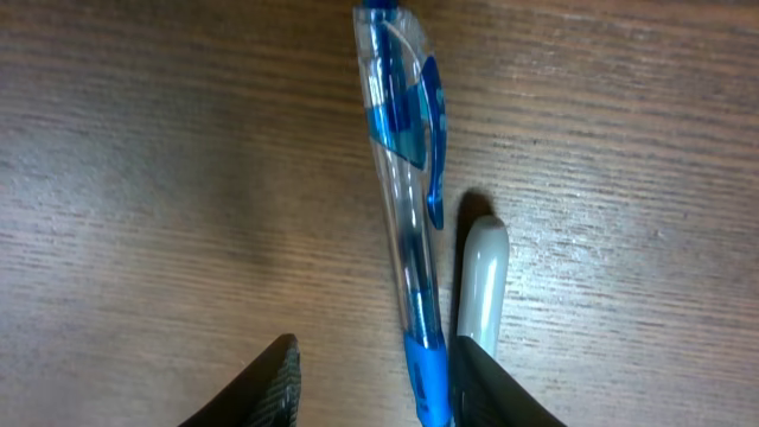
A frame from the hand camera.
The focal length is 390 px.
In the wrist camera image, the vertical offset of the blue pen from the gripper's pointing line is 5.9 centimetres up.
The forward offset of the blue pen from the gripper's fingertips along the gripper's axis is 0.6 centimetres.
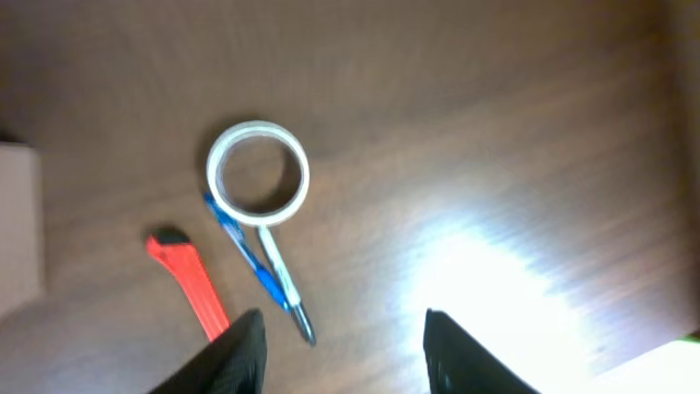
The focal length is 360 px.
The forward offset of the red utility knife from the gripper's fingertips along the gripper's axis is 19.7 centimetres.
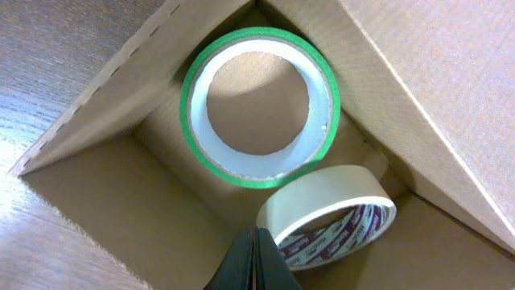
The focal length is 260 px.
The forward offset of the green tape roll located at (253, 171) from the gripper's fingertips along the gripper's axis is 8.2 centimetres.
